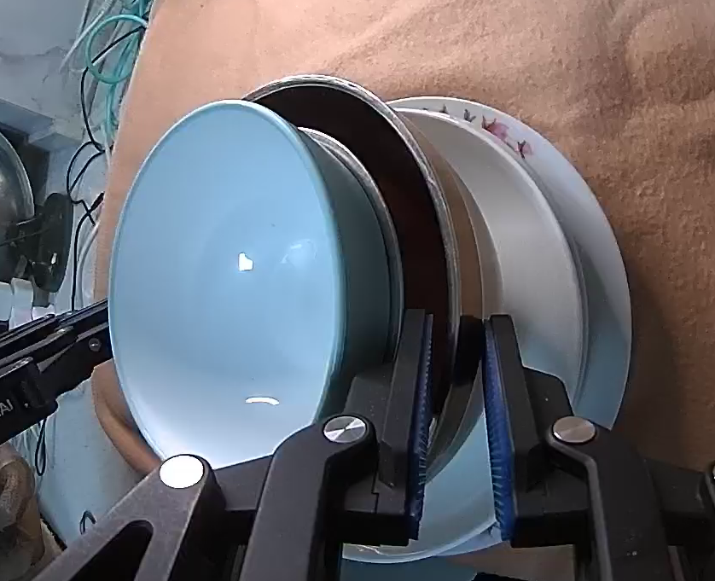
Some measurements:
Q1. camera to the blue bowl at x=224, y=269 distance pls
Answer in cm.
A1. 15.4 cm.

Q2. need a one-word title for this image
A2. Dishes

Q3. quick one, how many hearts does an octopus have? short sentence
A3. An octopus has three hearts.

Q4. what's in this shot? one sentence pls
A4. A black two-fingered gripper is in front of a nested stack of bowls and plates, with a light blue bowl on top, on an orange-brown cloth.

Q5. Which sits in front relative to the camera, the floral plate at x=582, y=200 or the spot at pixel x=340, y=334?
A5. The spot at pixel x=340, y=334.

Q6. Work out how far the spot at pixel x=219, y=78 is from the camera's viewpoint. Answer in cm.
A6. 34.7 cm.

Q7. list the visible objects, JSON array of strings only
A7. ["light blue bowl", "dark brown bowl", "white dish", "floral plate", "black gripper", "orange-brown cloth", "cables"]

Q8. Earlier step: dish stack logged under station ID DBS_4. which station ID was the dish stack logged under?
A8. Station ID DBS_4

